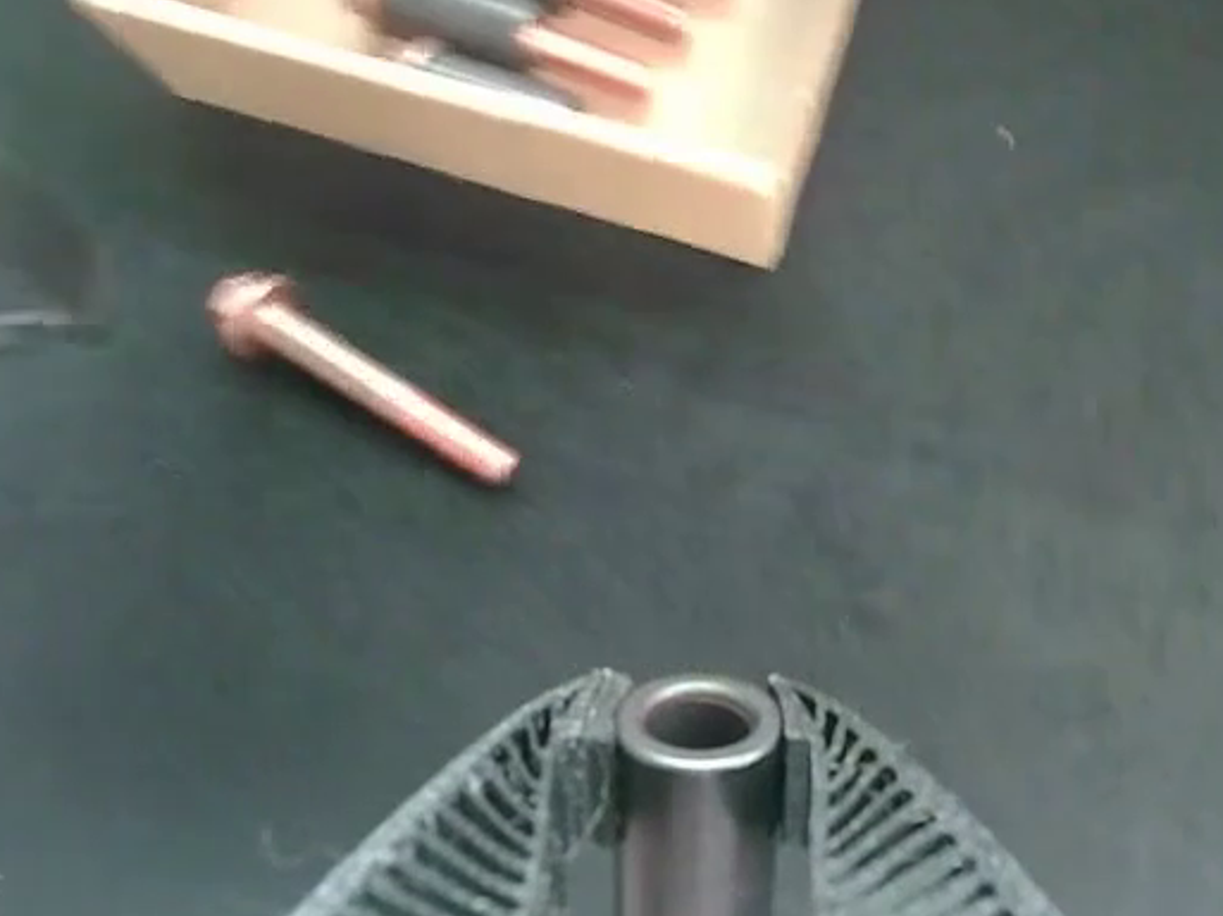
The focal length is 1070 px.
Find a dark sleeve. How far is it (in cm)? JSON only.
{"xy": [694, 867], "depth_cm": 12.2}
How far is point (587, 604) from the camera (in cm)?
25.1
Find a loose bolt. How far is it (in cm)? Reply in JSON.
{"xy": [361, 378], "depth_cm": 24.8}
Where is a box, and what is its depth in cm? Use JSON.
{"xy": [685, 196], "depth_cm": 23.8}
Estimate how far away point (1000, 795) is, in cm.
24.5
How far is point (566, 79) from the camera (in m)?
0.263
